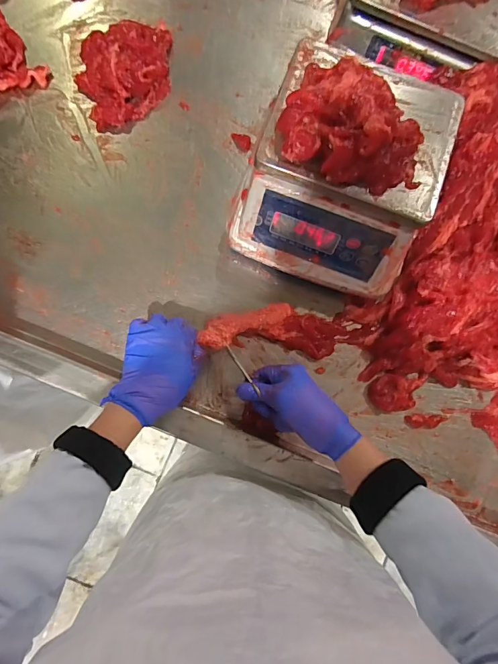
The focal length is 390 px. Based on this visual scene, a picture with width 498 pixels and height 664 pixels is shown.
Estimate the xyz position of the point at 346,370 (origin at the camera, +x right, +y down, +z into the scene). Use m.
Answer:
(0.139, 0.055, 0.552)

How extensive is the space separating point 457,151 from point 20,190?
24.67 inches

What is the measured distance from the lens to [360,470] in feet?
1.31

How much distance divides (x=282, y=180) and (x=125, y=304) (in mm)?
269

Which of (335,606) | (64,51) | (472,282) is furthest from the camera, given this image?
(64,51)

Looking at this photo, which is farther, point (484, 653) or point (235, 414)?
point (235, 414)

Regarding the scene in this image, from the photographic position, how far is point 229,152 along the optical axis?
585 mm

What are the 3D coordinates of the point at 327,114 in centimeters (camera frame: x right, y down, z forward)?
(8.2, -22.8, 40.7)

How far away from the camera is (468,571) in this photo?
12.59 inches

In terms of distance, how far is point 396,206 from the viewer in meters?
0.43

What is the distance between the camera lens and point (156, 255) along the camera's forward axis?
1.844ft

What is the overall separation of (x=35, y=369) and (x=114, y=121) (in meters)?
0.38

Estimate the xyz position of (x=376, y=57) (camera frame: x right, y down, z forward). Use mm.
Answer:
(184, -397, 562)

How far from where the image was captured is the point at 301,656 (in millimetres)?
170

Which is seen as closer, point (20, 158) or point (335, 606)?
point (335, 606)

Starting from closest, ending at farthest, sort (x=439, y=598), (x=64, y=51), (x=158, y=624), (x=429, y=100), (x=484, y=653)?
(x=158, y=624) < (x=484, y=653) < (x=439, y=598) < (x=429, y=100) < (x=64, y=51)

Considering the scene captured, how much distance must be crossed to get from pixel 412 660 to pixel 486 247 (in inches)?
20.05

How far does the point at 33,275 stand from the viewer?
54.4 centimetres

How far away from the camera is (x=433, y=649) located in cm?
20.4

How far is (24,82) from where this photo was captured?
22.67 inches

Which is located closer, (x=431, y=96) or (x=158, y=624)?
(x=158, y=624)

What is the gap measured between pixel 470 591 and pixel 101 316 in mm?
502

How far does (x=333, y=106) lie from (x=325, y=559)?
0.42m
